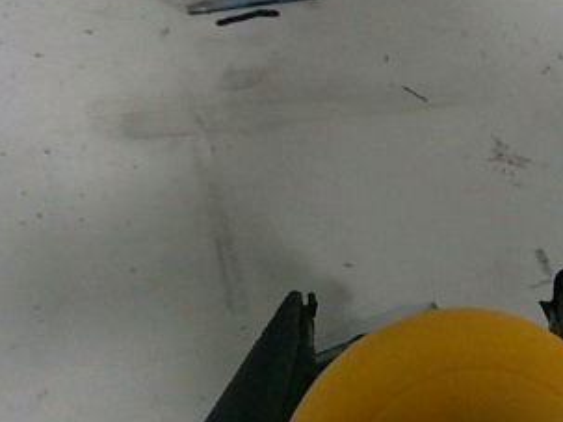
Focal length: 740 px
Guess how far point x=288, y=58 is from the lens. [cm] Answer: Looks like 16.7 cm.
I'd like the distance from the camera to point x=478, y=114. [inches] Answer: Its depth is about 6.5 in.
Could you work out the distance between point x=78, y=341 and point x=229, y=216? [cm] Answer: Straight line: 3.9 cm.
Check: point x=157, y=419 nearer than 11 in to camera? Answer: yes
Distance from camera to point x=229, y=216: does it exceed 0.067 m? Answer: yes
